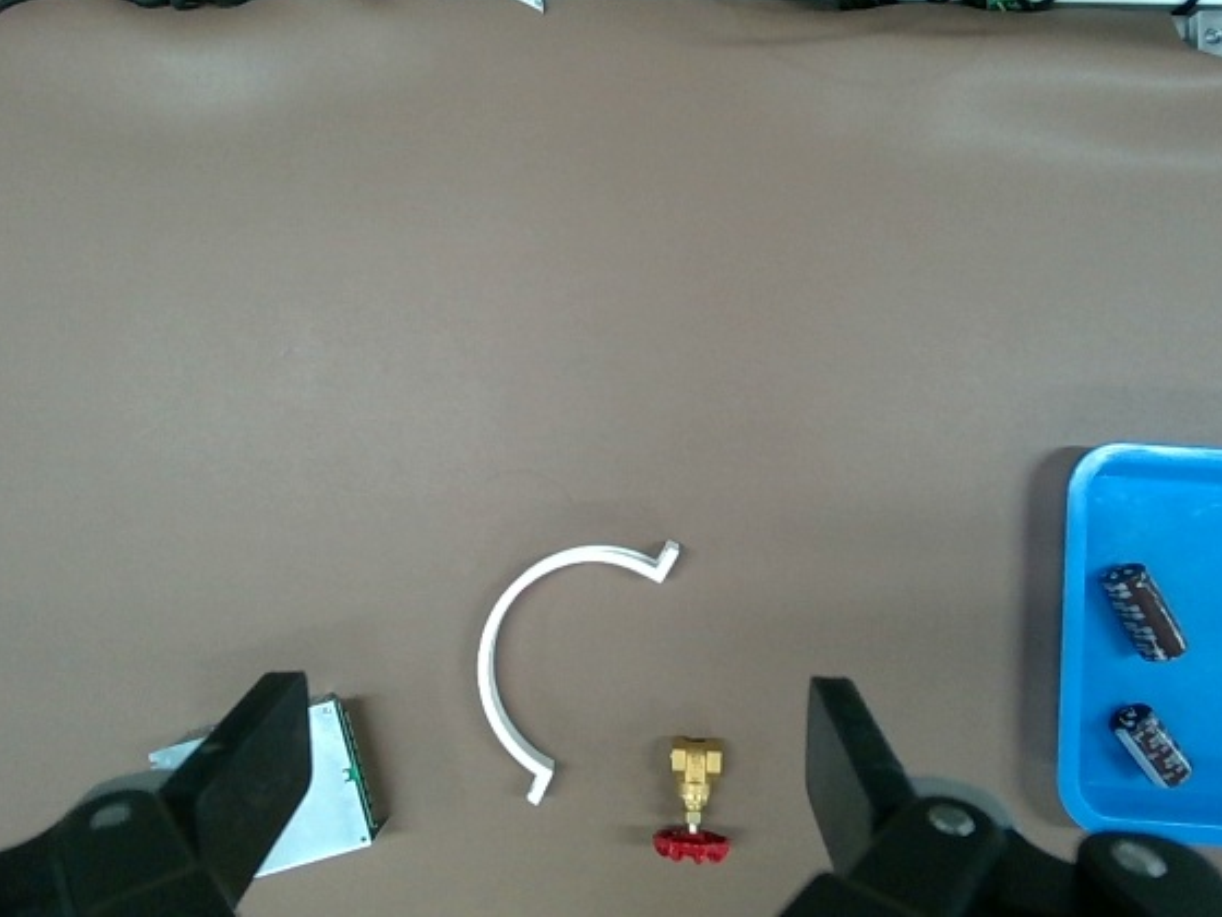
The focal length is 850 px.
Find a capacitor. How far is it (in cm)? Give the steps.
Pixel: (1151, 623)
Endpoints: (1118, 567), (1168, 659)
Apparent size = √((1168 - 1118)² + (659 - 567)²) = 105 px
True size ≈ 6.6 cm
Distance from the camera = focal length × true size / apparent size = 850 × 6.6 / 105 = 53.4 cm
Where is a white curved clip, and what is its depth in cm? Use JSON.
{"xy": [588, 555], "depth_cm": 57.8}
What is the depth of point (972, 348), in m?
0.608
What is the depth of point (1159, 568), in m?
0.594
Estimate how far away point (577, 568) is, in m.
0.602
